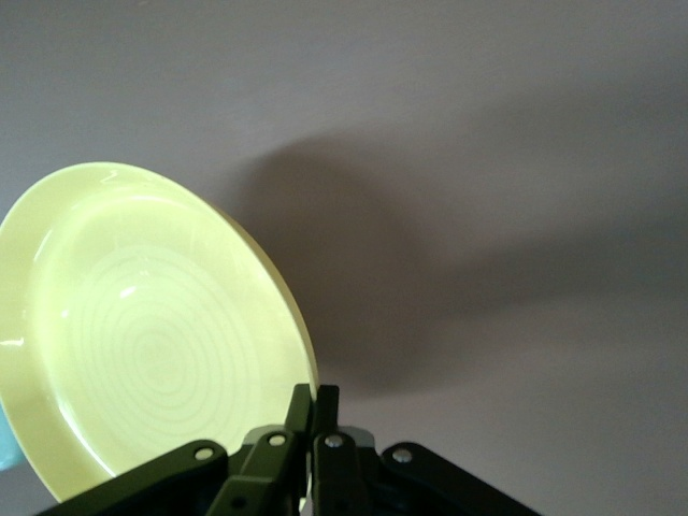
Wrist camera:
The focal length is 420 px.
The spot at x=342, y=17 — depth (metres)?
0.233m
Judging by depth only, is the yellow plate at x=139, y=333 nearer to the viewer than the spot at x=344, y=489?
No
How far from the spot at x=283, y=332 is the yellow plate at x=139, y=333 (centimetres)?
7.8cm
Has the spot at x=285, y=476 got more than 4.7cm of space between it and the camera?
Yes
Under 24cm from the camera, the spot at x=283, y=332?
Yes
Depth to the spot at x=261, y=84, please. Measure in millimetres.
256mm
